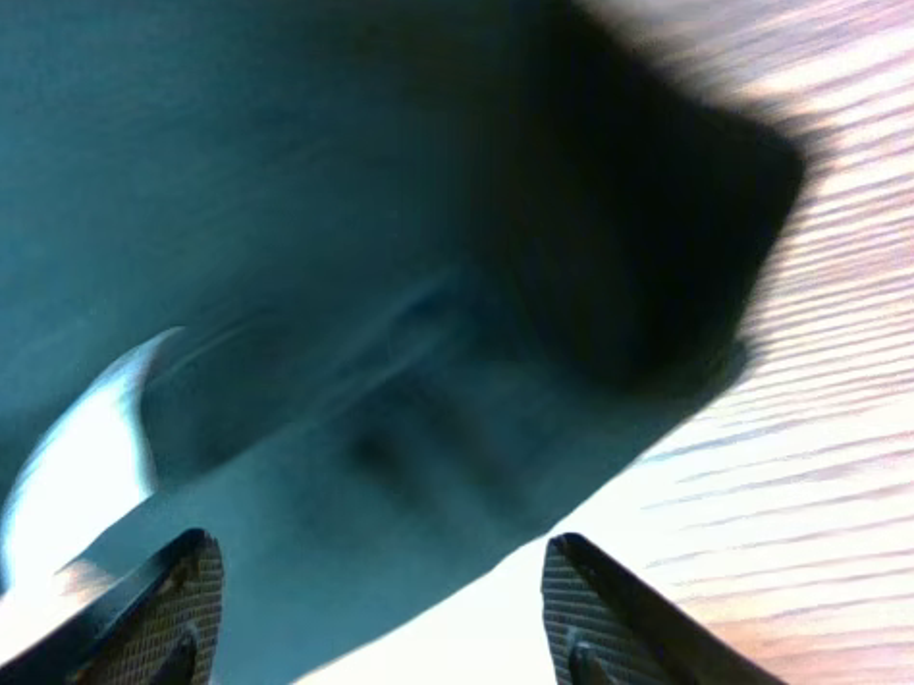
Q1. gripper axis vs the black garment at column 378, row 182: inside 20 millimeters? True or false?
A1. false

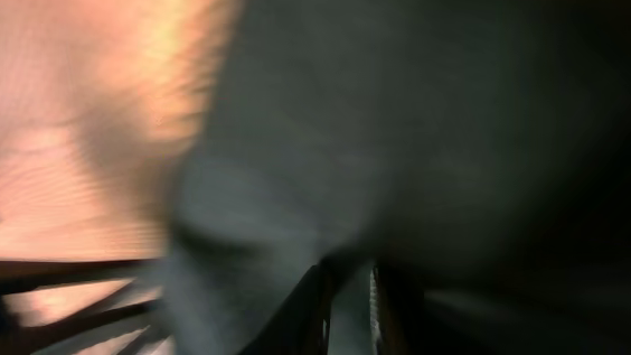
Q2. gripper axis vs the garment at column 455, row 134: inside 30 millimeters? True or false?
A2. false

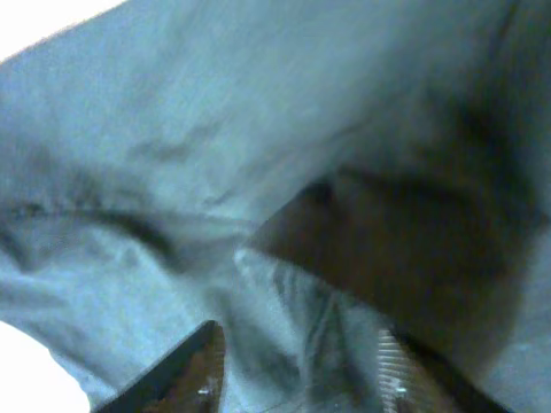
Q3. gripper axis vs the garment at column 158, row 125: inside 32 millimeters? True or false?
A3. false

